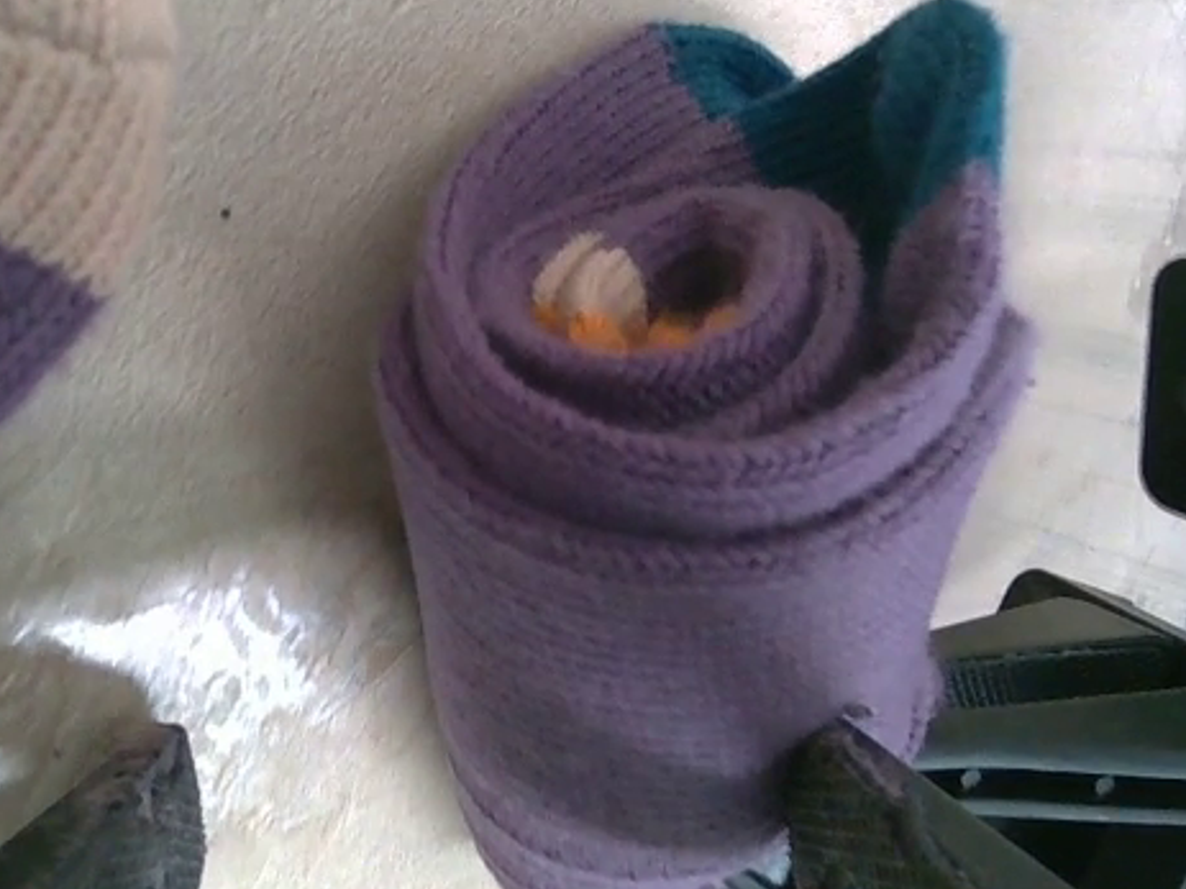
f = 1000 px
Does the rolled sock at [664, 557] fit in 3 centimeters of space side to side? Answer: No
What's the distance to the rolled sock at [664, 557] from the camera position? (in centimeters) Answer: 7.5
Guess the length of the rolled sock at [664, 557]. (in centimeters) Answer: 9.0
